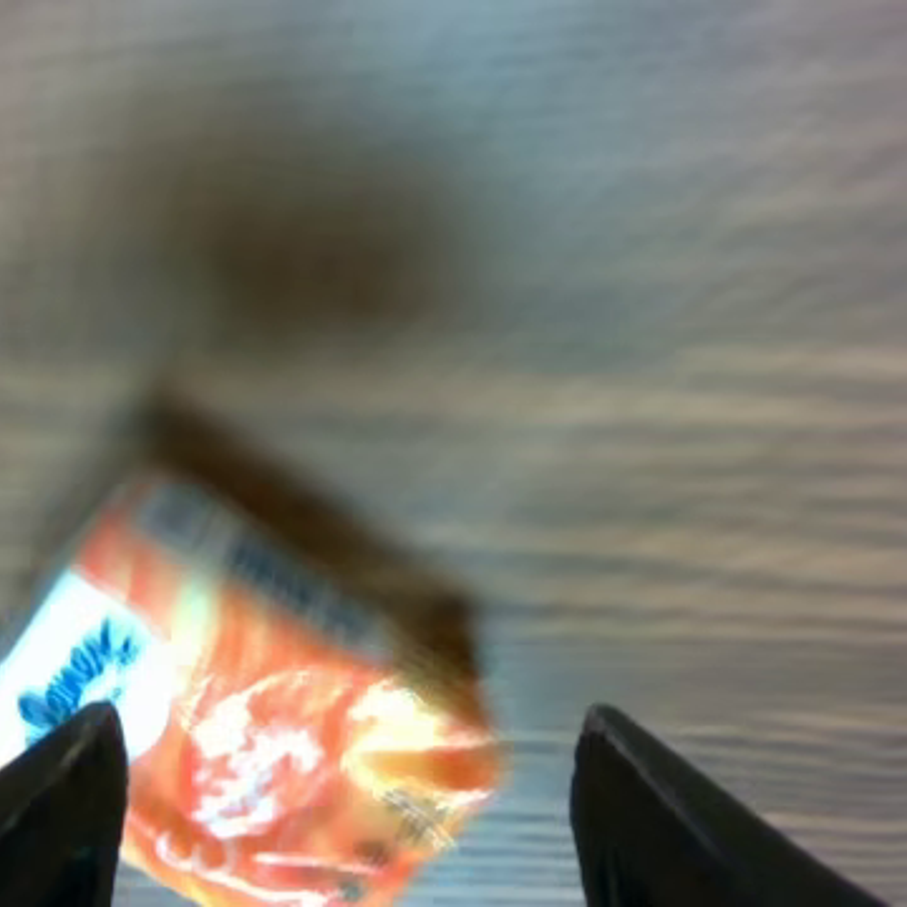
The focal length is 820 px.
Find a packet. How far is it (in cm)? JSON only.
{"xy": [311, 744], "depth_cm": 12.3}
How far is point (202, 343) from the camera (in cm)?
13.1
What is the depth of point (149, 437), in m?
0.135
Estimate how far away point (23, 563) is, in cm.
14.1
